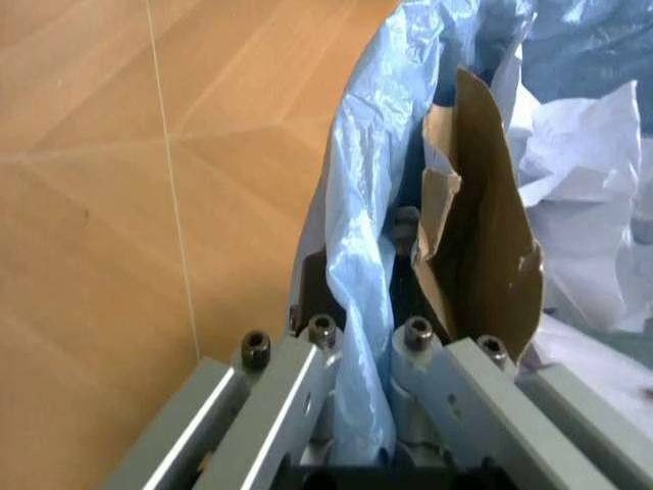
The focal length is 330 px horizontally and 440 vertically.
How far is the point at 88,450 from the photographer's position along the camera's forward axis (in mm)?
350

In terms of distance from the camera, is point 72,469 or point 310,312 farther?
point 72,469

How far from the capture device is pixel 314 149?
0.632m

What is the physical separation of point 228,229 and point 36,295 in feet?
0.803

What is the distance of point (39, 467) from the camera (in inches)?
13.32

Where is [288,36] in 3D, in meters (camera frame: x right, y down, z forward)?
(-0.077, -0.353, 0.740)

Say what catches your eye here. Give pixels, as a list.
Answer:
- brown card [480, 254]

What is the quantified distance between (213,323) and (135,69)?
0.405 meters

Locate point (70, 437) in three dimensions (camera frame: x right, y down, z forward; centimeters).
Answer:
(-26.9, 15.4, 35.1)

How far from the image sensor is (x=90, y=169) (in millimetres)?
504

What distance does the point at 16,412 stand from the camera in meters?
0.354

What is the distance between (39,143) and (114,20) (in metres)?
0.248

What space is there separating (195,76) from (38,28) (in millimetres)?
268

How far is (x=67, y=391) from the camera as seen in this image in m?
0.370

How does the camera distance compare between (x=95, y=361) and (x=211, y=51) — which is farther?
(x=211, y=51)

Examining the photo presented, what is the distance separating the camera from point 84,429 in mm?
356

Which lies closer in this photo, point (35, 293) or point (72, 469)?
point (72, 469)

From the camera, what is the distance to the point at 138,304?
0.427 metres
